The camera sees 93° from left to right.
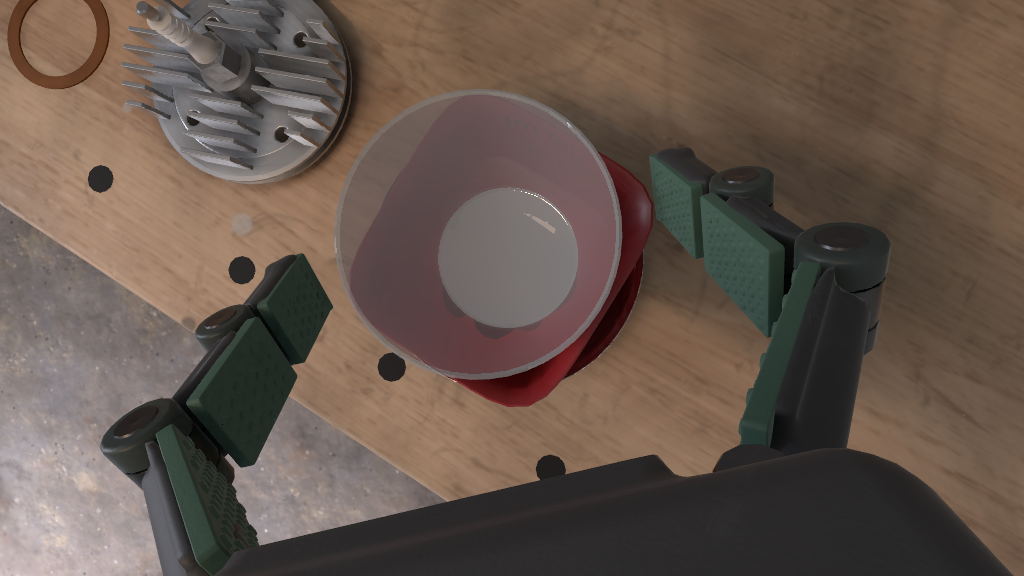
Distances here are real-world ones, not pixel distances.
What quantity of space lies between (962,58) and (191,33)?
43.2 cm

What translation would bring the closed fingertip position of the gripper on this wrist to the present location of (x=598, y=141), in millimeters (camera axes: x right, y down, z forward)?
(65, -76, 135)

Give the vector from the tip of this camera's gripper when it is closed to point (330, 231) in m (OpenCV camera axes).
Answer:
(-0.108, -0.021, 0.149)

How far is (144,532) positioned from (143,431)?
1582 millimetres

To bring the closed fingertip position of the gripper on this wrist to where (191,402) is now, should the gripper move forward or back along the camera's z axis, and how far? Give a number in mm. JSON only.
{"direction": "back", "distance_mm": 58}

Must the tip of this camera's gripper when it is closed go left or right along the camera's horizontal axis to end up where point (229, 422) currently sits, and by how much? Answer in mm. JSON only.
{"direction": "left", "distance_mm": 58}

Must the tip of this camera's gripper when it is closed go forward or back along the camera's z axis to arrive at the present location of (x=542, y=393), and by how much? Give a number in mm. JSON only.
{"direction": "forward", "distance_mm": 59}

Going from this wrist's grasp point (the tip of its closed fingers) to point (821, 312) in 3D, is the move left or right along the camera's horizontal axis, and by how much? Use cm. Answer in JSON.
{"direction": "right", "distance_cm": 6.3}

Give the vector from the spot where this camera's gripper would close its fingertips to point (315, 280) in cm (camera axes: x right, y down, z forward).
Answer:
(-6.1, 1.3, 0.7)

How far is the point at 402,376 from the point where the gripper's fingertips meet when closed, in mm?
172

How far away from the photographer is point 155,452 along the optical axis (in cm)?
9.9

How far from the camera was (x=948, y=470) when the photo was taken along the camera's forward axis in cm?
28.5

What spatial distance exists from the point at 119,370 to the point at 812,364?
5.343ft

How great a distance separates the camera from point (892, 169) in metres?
0.289

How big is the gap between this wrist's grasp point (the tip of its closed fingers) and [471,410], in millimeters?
169

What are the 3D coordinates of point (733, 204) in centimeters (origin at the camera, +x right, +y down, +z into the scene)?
(5.5, -2.1, 12.0)

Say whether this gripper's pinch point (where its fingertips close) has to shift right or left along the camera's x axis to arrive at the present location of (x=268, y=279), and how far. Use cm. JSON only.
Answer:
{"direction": "left", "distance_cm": 6.9}

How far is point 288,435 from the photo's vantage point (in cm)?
123.8

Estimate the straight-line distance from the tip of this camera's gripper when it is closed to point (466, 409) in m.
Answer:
0.170

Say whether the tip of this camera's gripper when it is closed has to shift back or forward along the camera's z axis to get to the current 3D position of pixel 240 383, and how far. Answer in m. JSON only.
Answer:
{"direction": "back", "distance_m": 0.045}
